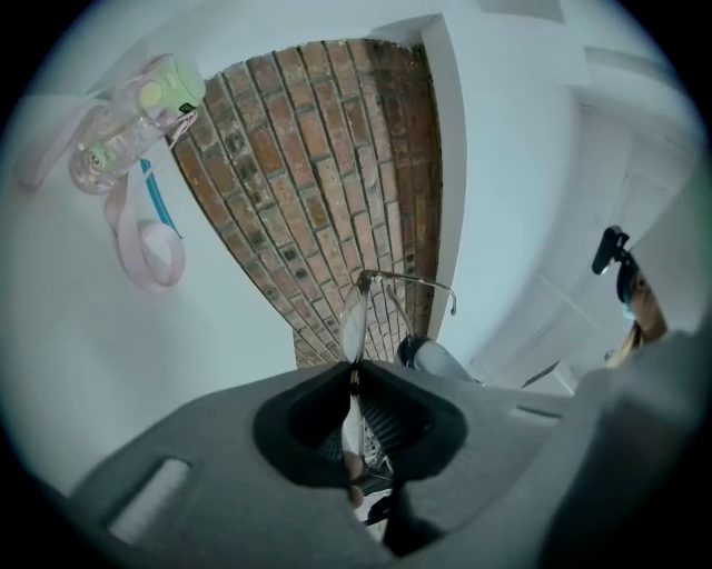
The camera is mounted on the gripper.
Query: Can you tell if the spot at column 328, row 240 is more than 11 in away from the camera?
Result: Yep
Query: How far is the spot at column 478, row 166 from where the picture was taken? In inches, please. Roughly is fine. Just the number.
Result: 14
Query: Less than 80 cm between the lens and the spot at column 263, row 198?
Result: Yep
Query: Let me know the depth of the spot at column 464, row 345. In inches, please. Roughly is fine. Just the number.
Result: 51
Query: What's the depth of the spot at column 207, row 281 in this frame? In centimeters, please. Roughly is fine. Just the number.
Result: 28
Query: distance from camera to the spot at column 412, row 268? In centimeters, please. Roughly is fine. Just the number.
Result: 72
